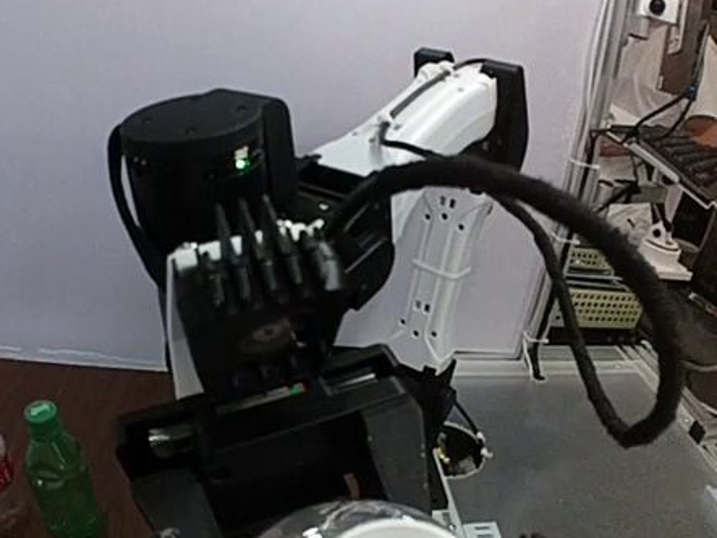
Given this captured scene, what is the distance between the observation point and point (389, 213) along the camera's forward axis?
0.965 feet

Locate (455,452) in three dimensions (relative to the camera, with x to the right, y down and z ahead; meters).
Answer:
(0.119, 0.223, 0.631)

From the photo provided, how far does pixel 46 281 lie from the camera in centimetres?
69.6

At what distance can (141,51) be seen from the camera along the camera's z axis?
0.59m

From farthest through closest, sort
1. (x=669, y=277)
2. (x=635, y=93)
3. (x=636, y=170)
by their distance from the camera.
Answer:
(x=669, y=277), (x=636, y=170), (x=635, y=93)

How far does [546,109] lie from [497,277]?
0.840 feet

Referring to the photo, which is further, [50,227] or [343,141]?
[50,227]

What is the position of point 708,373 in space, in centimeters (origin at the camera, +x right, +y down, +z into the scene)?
(113.7, 33.0, 149.8)

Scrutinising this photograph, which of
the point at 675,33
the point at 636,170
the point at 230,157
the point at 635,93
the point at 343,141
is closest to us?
the point at 230,157

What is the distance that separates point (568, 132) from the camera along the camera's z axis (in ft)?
2.30

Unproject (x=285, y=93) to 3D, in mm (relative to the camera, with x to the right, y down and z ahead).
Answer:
(-88, -215, 639)

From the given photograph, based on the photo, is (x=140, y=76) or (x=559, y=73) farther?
(x=559, y=73)

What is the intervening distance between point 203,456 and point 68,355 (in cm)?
69.7

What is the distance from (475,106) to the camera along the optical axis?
1.279 ft

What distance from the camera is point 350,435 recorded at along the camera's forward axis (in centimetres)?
16.9

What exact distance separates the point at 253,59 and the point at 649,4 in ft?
1.73

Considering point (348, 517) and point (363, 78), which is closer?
point (348, 517)

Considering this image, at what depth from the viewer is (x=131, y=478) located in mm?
157

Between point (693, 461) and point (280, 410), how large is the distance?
2.395 feet

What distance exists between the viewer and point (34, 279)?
2.272 feet

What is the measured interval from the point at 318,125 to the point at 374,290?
0.43 m

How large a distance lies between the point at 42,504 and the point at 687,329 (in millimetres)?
1920

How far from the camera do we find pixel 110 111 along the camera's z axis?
0.62m
